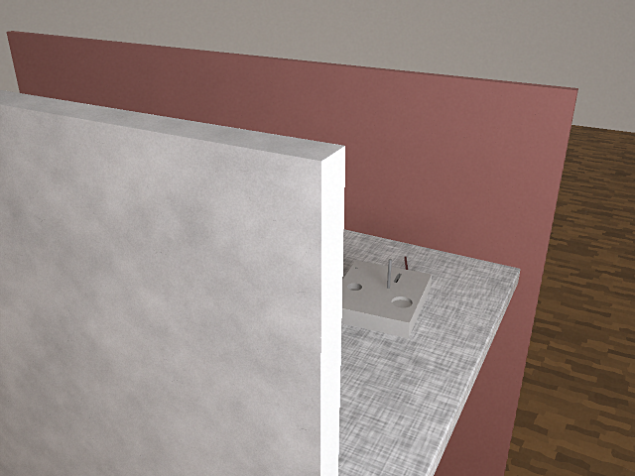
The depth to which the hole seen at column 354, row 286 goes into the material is 0.01 m.
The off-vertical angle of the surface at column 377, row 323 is 0 degrees.
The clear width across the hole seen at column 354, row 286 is 0.02 m.
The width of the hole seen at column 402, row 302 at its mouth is 0.03 m.
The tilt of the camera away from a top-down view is 63 degrees.
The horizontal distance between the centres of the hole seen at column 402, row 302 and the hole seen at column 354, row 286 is 0.08 m.
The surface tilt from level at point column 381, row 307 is 0 degrees.
